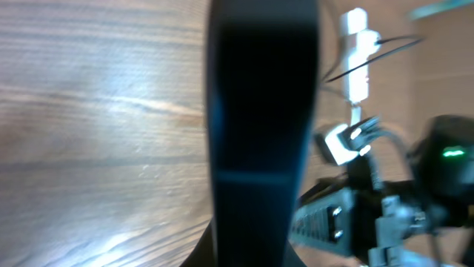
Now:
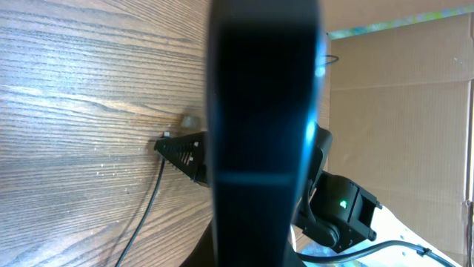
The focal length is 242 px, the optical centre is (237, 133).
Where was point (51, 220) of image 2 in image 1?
[98, 219]
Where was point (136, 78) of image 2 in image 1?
[179, 77]
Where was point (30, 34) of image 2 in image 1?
[77, 40]
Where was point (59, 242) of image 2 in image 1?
[106, 240]
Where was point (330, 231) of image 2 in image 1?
moved
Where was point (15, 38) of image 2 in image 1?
[63, 44]
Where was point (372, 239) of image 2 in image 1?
out of view
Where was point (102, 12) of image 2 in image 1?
[144, 12]
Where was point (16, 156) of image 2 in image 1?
[66, 157]
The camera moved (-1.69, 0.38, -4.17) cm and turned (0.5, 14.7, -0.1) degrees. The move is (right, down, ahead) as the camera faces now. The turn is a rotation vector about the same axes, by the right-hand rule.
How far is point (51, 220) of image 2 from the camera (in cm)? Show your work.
Same point in image 1: (98, 219)
Lens distortion: small
Corrected for the turn = (98, 219) rotated by (-0.5, -14.7, 0.1) degrees = (-2, 240)
Parallax in x = -2 − 51 = -53 px
Pixels from centre = -2 − 237 = -239 px
Depth = (focal length × move right − pixels from centre × move ahead) ÷ parallax = (242 × (-1.69) − (-239) × (-4.17)) ÷ (-53) = (-408.98 − 996.63) ÷ (-53) = -1405.61 ÷ (-53) = 26.5 cm
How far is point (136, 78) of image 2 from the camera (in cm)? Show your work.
Same point in image 1: (179, 77)
Lens distortion: small
Corrected for the turn = (179, 77) rotated by (-0.5, -14.7, 0.1) degrees = (108, 73)
Parallax in x = 108 − 136 = -28 px
Pixels from centre = 108 − 237 = -129 px
Depth = (focal length × move right − pixels from centre × move ahead) ÷ parallax = (242 × (-1.69) − (-129) × (-4.17)) ÷ (-28) = (-408.98 − 537.93) ÷ (-28) = -946.91 ÷ (-28) = 33.8 cm
